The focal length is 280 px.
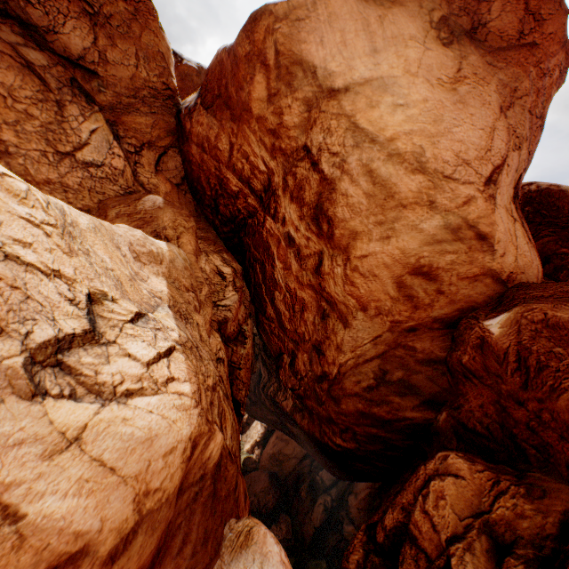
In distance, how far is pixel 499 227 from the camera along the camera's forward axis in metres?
11.5

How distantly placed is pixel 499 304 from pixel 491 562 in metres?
8.26

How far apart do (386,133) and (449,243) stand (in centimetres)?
476

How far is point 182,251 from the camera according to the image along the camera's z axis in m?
12.3

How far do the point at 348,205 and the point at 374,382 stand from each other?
7.75m

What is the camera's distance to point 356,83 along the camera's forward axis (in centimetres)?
1058

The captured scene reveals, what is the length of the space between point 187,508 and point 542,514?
985 centimetres

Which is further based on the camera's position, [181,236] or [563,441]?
[181,236]

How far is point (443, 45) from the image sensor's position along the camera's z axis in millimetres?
11500

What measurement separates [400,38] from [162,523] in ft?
52.2

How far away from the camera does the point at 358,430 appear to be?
548 inches

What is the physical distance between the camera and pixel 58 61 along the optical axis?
13.2 m

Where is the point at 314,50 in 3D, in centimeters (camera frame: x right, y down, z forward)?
(115, -907, 1102)

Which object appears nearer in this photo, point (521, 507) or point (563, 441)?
point (521, 507)

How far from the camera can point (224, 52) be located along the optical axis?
44.4 feet

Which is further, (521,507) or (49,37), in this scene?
(49,37)

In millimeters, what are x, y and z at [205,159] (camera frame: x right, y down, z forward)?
(-4598, -7299, 16625)

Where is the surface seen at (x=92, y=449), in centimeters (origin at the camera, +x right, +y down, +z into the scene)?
(-290, 248, 429)

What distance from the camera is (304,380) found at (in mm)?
15203

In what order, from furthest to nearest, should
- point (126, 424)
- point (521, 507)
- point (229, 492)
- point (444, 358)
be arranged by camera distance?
point (444, 358) → point (521, 507) → point (229, 492) → point (126, 424)

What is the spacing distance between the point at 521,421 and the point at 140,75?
25198mm

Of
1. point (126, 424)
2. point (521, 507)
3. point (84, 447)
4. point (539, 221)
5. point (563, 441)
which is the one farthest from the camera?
point (539, 221)

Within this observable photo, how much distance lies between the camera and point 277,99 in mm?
12164
